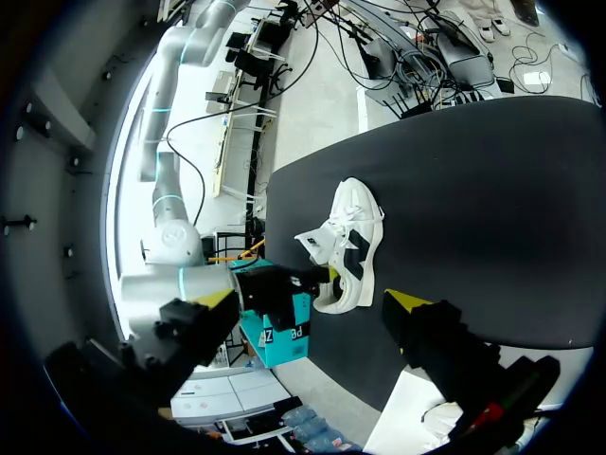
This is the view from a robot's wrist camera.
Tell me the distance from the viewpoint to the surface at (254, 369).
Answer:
8.4 ft.
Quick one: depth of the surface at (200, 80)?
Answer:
8.7 ft.
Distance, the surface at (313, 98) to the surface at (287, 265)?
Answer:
6.7 ft.
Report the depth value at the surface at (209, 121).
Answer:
9.5 ft.
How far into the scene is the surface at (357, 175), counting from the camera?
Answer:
1.5 ft.
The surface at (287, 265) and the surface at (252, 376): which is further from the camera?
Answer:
The surface at (252, 376).
